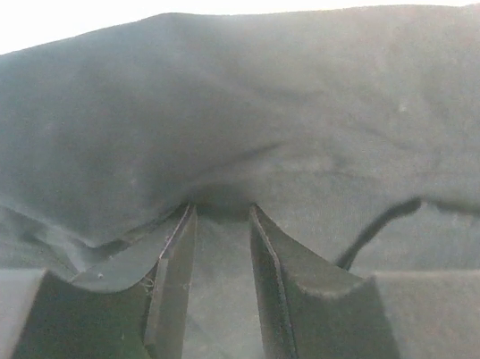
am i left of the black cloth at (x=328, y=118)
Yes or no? yes
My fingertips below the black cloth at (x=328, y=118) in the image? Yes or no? yes
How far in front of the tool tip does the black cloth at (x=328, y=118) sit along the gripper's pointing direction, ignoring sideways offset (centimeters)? 1.8
